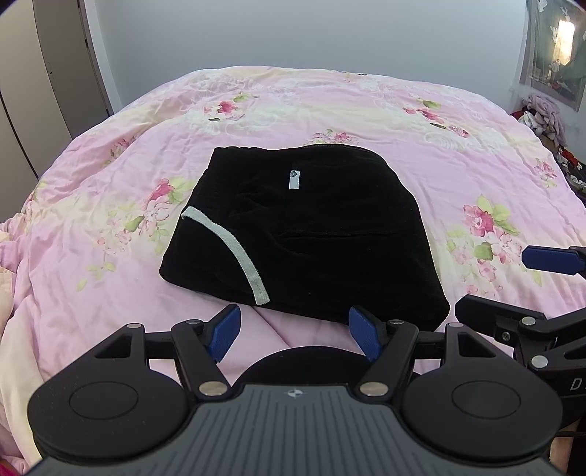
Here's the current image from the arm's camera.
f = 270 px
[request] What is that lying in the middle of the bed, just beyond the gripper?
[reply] It is a black piece of fabric, perhaps a garment, with a pale strip on it.
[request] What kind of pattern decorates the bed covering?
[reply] Pink flowers with green leaves
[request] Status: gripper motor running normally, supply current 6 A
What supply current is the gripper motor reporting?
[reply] 6 A
[request] I need to know if the point at (485, 174) is closer than 8 inches to the camera.
[reply] no
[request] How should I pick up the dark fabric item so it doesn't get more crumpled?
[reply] Grip an edge gently and lift slowly
[request] Which one is less deep in the scene, the point at (412, 73) or the pink floral quilt seen at (402, 121)?
[reply] Looks like the pink floral quilt seen at (402, 121).
[request] Depth reading at the point at (129, 256)? Use inches.
[reply] That's 14.2 inches.
